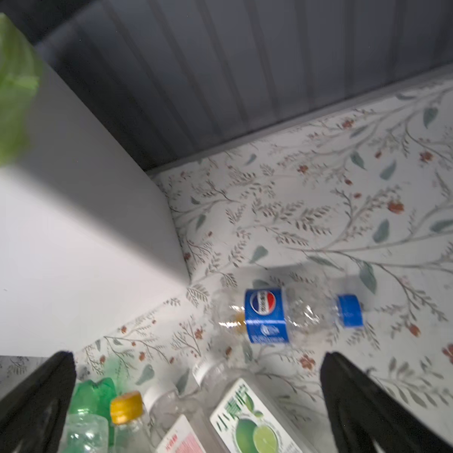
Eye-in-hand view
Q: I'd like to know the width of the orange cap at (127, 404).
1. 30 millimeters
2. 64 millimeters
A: 1. 30 millimeters
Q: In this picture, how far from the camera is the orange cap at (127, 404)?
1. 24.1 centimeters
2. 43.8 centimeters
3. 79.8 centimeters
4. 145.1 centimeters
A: 1. 24.1 centimeters
